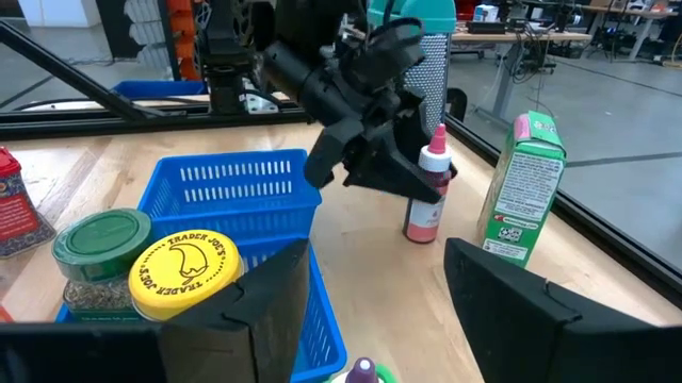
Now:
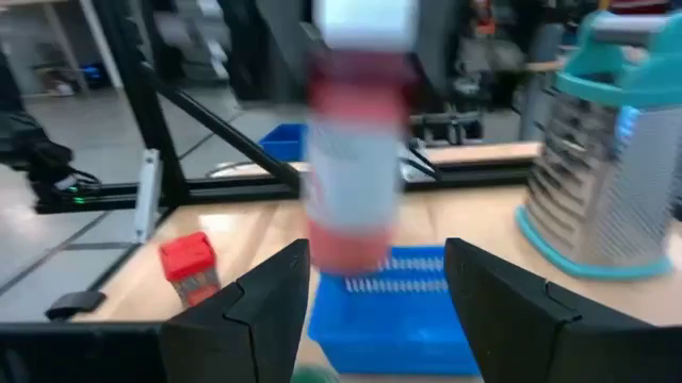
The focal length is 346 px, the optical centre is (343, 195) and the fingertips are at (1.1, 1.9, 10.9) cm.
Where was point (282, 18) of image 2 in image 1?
out of view
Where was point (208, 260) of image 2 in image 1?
[7, 168]
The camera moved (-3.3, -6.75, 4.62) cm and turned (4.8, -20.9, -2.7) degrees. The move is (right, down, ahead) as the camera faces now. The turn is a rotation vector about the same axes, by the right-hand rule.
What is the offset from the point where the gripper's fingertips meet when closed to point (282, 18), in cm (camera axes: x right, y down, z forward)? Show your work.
Same point in image 1: out of view, so can't triangulate
Depth ≈ 11.1 cm
Right of the camera = (x - centre x) * depth / focal length = (282 - 343) * 11.1 / 346 = -2.0 cm
Down from the camera = (y - centre y) * depth / focal length = (18 - 195) * 11.1 / 346 = -5.7 cm
From the fingertips = (right, down, depth) - fingertips = (-2.0, -5.7, 11.1) - (1.1, 1.9, 10.9) = (-3.1, -7.6, 0.2) cm
If I closed now, would that point be between the fingertips? no
